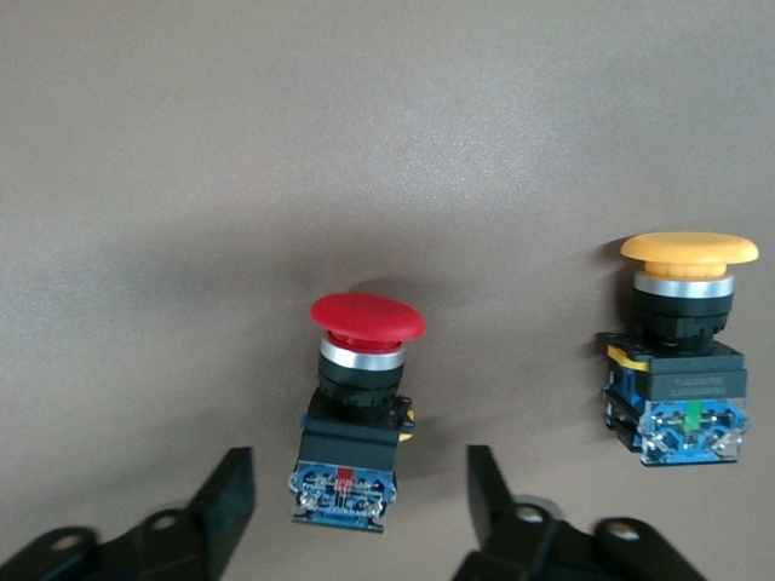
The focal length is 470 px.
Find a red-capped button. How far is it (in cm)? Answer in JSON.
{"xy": [361, 321], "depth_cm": 14.8}
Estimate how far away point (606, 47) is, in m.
0.161
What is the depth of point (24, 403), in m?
0.179
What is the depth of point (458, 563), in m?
0.194
